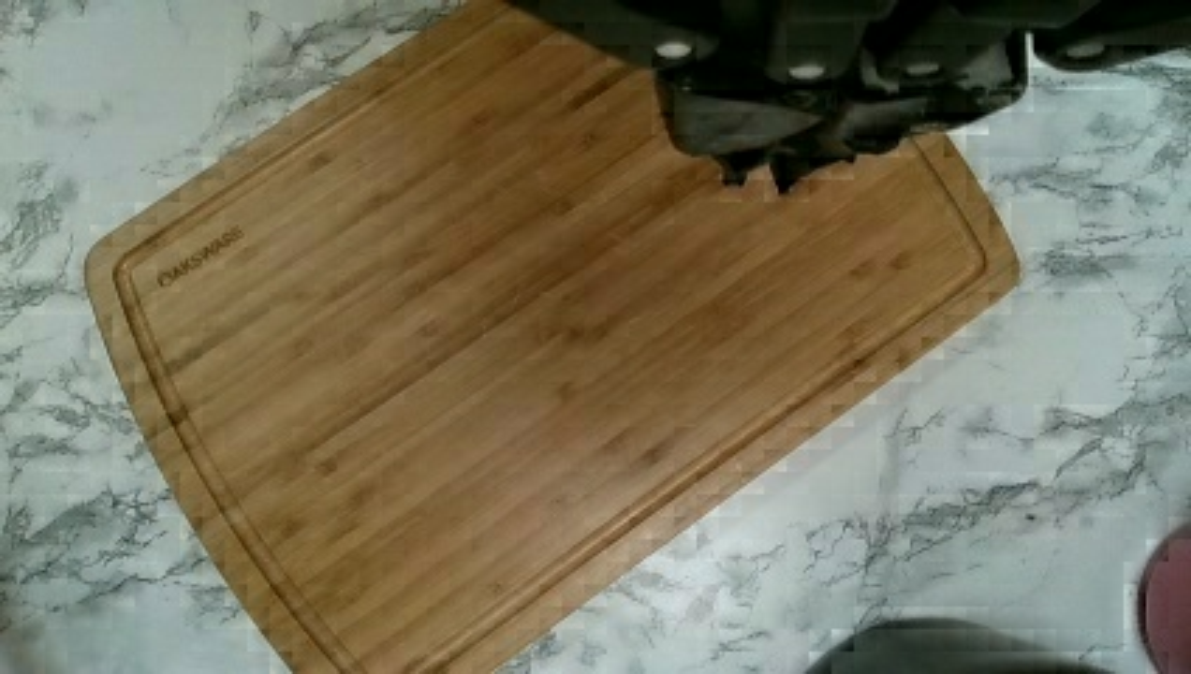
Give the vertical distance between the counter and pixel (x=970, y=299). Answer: Its height is 1.7 cm.
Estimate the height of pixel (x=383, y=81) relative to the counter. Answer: Its height is 1.5 cm.
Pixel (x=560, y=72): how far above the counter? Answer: It's 1.6 cm up.
